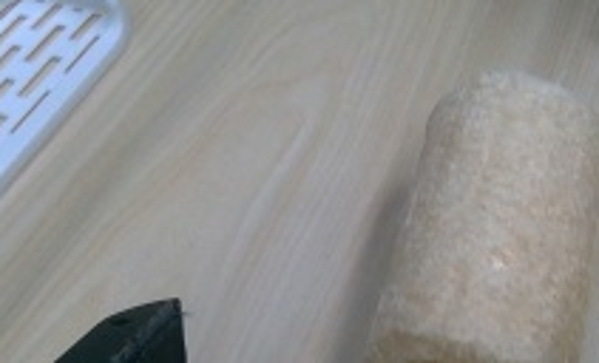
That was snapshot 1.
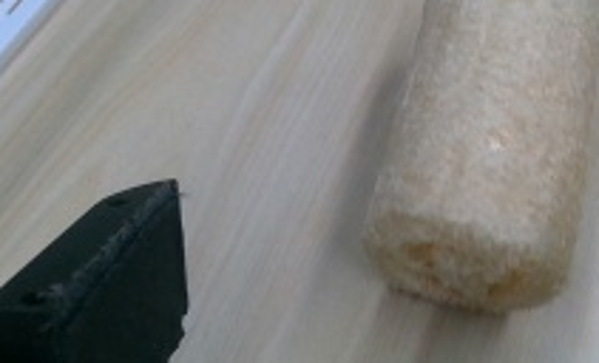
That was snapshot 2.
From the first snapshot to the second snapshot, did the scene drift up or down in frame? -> up
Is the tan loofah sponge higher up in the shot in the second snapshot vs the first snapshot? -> yes
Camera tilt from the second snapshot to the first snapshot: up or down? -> up
